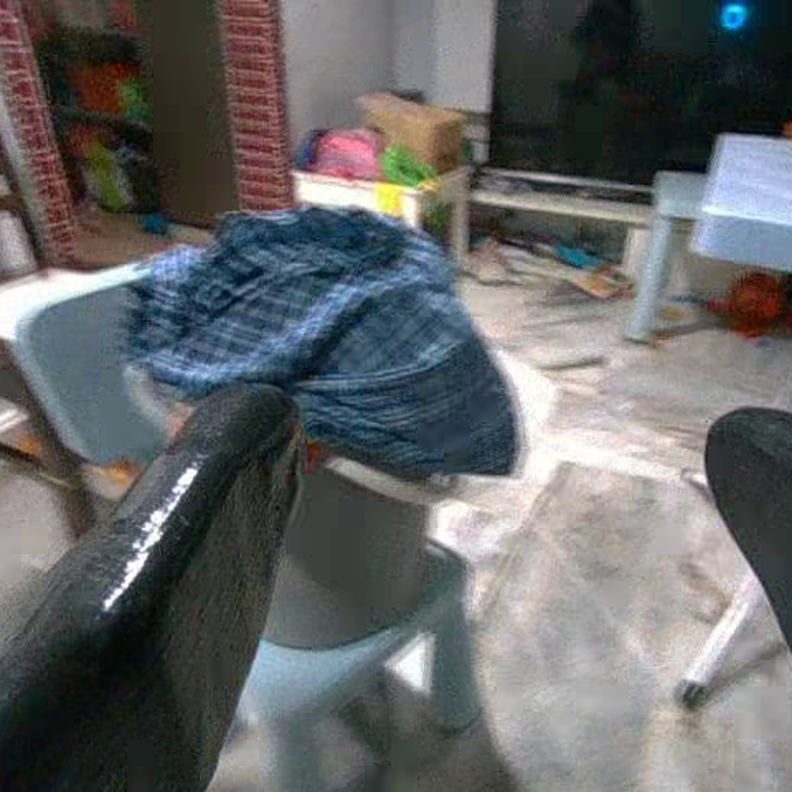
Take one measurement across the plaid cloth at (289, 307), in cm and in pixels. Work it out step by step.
Real size ≈ 30.3 cm
Opposite edges: (155, 259), (505, 386)
Size in pixels = sqrt((505 - 155)^2 + (386 - 259)^2) = 372 px
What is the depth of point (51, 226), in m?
1.417
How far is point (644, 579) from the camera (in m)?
1.212
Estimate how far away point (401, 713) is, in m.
0.957
